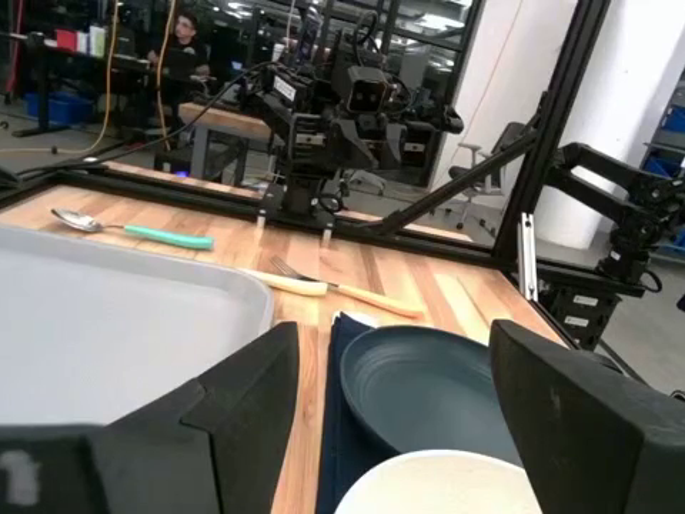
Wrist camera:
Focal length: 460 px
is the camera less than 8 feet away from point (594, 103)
Nope
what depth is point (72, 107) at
12.6 feet
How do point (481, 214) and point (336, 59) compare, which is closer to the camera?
Point (336, 59)
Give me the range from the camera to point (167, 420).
0.2 feet
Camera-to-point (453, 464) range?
0.8 feet
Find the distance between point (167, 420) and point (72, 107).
14.9 feet
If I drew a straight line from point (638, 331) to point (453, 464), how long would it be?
10.2 feet
